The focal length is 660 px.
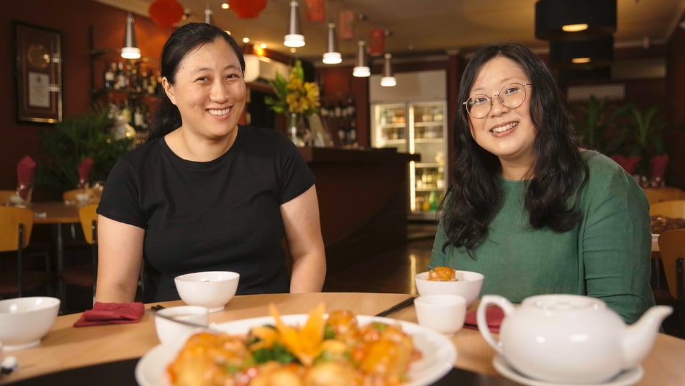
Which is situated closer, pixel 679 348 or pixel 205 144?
pixel 679 348

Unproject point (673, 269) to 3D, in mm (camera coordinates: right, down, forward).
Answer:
(1257, 291, 2512)

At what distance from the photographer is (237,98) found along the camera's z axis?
189cm

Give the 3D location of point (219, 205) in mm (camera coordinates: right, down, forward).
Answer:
(-345, 35, 1859)

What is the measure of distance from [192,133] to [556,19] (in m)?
4.64

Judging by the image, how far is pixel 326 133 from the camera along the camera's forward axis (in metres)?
6.25

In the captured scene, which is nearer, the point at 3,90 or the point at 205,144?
the point at 205,144

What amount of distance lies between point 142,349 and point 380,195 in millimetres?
6386

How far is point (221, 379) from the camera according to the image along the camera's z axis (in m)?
0.70

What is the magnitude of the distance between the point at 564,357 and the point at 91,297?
4.54 m

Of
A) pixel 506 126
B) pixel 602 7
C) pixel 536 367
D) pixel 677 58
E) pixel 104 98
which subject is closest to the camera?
pixel 536 367

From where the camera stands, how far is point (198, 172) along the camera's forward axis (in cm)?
189

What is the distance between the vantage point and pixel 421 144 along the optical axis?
11.5 meters

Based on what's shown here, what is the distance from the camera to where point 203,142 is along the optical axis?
75.7 inches

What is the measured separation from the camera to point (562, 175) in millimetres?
1629

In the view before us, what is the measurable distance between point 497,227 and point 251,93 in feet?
28.7

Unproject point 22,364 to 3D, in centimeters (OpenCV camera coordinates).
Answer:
(-49, 26, 100)

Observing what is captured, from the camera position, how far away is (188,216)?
1.83 m

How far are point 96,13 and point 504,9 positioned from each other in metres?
4.67

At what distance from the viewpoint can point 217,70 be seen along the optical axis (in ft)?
6.07

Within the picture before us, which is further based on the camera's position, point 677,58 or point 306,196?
point 677,58

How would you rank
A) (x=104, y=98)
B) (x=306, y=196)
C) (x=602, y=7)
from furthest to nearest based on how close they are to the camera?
(x=104, y=98) → (x=602, y=7) → (x=306, y=196)

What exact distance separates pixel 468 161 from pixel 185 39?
0.86 metres
